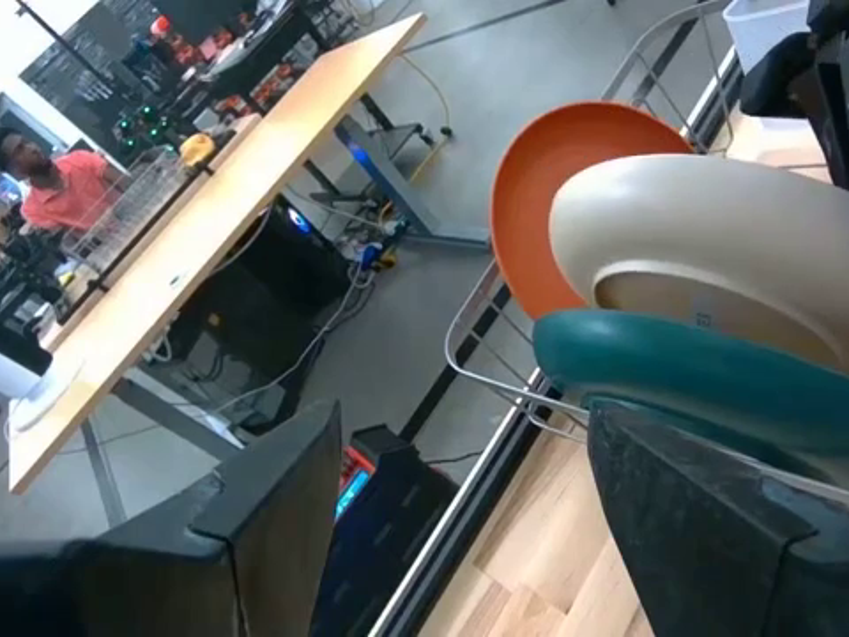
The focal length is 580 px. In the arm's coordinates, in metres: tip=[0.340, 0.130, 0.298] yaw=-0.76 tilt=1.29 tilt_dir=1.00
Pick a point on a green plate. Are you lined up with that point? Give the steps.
Green plate: at (777, 407)
Going straight down, the gripper lands: below the image
Offset right in the image ≈ 0.063 m
Offset up in the image ≈ 0.069 m
Image right, in the arm's axes = (cos(yaw), sin(yaw)) = (cos(-0.76), sin(-0.76)) = (0.725, -0.689)
Image up, in the arm's axes = (-sin(yaw), cos(yaw)) = (0.689, 0.725)
Move = offset right × image right + offset up × image up = 0.063 × (0.725, -0.689) + 0.069 × (0.689, 0.725) = (0.093, 0.007) m
Goal = tip + move = (0.340, 0.130) + (0.093, 0.007) = (0.433, 0.137) m
Length of the move = √(0.093² + 0.007²) = 0.093 m
Lined up (within 0.02 m)? 0.093 ≥ 0.02, so no
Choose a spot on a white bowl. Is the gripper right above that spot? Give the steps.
White bowl: at (711, 241)
Going straight down, the gripper lands: below the image
Offset right in the image ≈ 0.069 m
Offset up in the image ≈ 0.114 m
Image right, in the arm's axes = (cos(yaw), sin(yaw)) = (cos(-0.76), sin(-0.76)) = (0.725, -0.689)
Image up, in the arm's axes = (-sin(yaw), cos(yaw)) = (0.689, 0.725)
Move = offset right × image right + offset up × image up = 0.069 × (0.725, -0.689) + 0.114 × (0.689, 0.725) = (0.129, 0.035) m
Goal = tip + move = (0.340, 0.130) + (0.129, 0.035) = (0.469, 0.165) m
Length of the move = √(0.129² + 0.035²) = 0.134 m
Lined up (within 0.02 m)? 0.134 ≥ 0.02, so no
